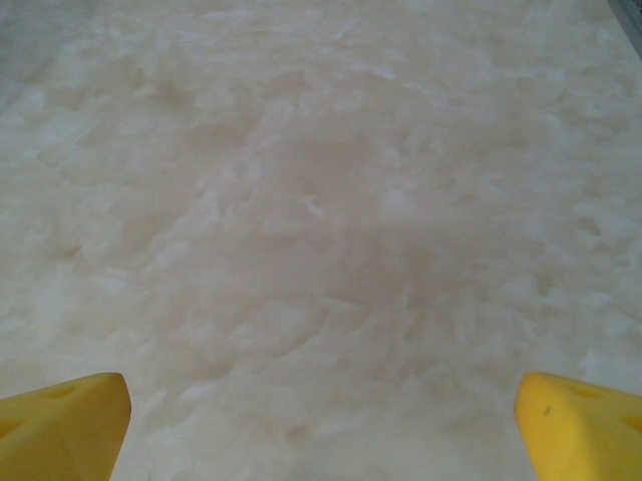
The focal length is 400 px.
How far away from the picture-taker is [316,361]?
19.9 cm

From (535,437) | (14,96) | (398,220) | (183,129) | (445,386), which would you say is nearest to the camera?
(535,437)

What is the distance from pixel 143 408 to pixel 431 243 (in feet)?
0.570

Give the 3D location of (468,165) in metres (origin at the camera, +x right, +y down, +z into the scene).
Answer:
(0.093, -0.050, 0.247)

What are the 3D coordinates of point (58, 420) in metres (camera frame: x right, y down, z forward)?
(-0.047, 0.031, 0.070)

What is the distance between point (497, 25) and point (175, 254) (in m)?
0.292

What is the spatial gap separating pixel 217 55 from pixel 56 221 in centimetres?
16.7

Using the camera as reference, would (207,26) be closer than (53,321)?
No

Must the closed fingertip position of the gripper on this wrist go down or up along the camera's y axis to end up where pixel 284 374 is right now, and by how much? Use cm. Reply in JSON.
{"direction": "down", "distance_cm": 2.9}

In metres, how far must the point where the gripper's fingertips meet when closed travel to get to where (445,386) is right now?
0.119

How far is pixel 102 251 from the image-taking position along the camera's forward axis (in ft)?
0.760

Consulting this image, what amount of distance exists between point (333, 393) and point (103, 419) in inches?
4.92

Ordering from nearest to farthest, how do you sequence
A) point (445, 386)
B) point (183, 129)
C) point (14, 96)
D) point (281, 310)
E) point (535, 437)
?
point (535, 437) < point (445, 386) < point (281, 310) < point (183, 129) < point (14, 96)

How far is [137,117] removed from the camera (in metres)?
0.277

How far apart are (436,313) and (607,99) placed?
199 mm

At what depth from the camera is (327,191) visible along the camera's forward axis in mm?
242

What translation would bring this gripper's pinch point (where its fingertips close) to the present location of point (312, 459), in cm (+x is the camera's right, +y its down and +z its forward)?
(-0.5, 6.3, 8.6)

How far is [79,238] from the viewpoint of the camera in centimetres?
23.6

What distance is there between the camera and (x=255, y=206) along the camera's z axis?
9.45 inches

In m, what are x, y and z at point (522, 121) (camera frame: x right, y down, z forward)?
(0.134, -0.082, 0.260)

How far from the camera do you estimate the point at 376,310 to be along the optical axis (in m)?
0.209

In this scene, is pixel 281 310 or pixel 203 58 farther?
pixel 203 58

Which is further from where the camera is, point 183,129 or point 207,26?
point 207,26

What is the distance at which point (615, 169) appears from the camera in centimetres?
24.1

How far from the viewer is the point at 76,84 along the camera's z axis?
29.5 cm

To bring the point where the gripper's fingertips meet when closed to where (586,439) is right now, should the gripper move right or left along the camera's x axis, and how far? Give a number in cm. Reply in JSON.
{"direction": "right", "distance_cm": 4.8}

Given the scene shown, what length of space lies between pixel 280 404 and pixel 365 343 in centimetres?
5.1
